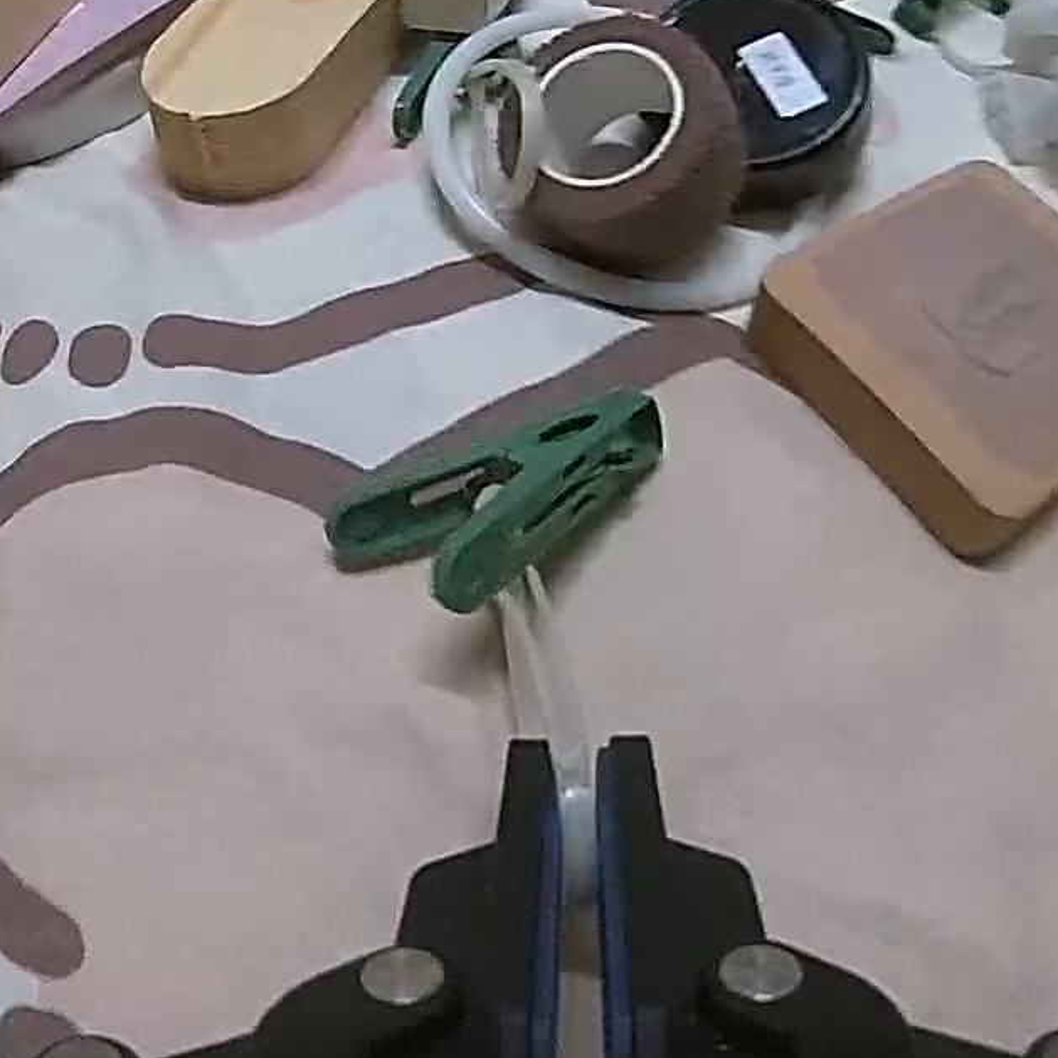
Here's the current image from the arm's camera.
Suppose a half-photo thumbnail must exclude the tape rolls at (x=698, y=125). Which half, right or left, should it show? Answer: left
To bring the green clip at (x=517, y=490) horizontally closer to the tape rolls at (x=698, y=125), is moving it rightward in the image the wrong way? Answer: no
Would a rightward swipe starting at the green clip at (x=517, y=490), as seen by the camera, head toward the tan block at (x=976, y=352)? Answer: yes
